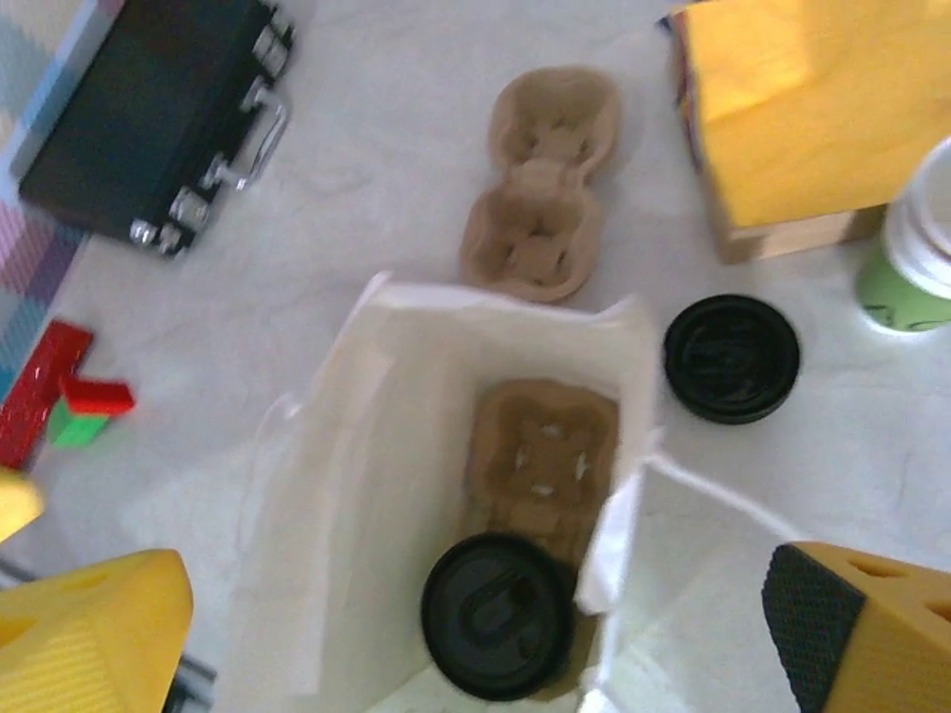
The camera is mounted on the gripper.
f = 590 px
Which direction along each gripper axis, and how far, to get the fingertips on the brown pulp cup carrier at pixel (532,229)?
right 2.0 inches, then down 1.9 inches, then forward 16.9 inches
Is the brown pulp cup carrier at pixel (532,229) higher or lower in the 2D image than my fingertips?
higher
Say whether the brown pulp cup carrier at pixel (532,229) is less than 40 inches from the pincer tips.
yes
